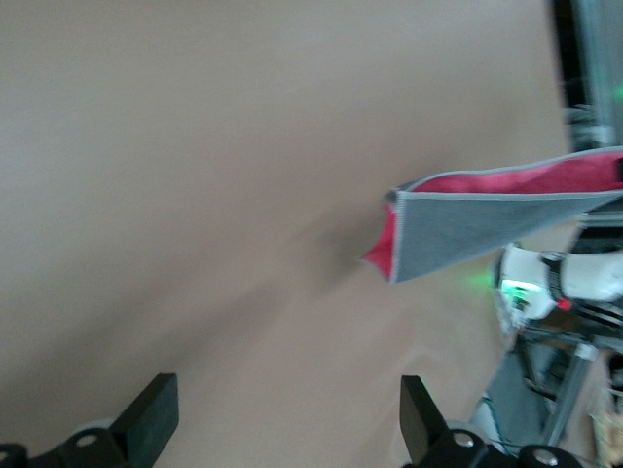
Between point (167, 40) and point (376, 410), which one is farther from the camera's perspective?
point (376, 410)

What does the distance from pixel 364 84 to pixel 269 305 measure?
40.9cm

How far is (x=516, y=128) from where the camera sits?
1056 millimetres

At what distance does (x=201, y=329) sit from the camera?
1.595ft

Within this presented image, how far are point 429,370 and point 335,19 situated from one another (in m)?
0.701

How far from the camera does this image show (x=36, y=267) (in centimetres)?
37.5

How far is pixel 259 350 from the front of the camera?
21.26 inches

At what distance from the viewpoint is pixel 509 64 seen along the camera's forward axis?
102.4 cm

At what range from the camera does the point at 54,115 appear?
15.12 inches

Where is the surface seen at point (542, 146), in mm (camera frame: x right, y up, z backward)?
(723, 290, -1185)

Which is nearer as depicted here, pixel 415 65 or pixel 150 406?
pixel 150 406

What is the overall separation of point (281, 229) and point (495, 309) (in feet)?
2.329

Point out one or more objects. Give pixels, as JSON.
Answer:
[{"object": "towel", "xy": [477, 219]}]

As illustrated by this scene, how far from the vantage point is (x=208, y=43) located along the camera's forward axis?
1.593 feet

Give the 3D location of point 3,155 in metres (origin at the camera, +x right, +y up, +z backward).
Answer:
(-0.299, 0.079, -0.359)

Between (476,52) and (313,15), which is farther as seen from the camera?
(476,52)

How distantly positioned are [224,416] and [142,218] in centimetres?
28.3

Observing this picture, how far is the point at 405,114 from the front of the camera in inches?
28.64
